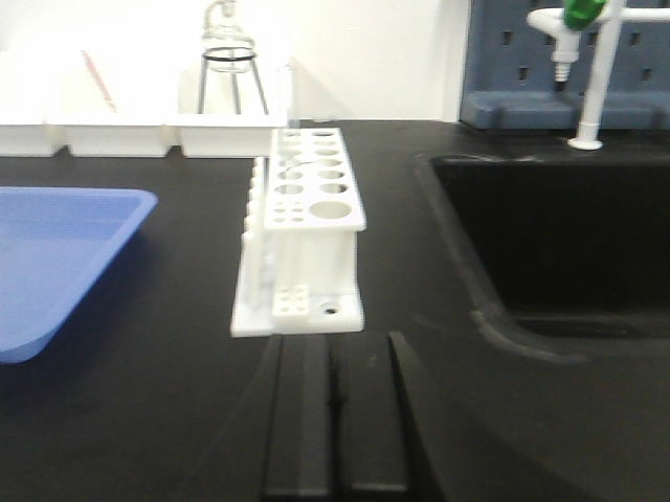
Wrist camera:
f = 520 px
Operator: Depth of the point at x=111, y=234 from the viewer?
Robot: Roughly 21.1 in
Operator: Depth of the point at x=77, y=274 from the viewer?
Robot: Roughly 18.5 in
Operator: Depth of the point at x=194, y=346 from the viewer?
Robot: Roughly 15.1 in
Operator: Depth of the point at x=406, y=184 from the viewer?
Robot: Roughly 26.3 in
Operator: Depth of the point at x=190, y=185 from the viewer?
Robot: Roughly 25.9 in
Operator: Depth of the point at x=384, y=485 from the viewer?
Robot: Roughly 3.0 in
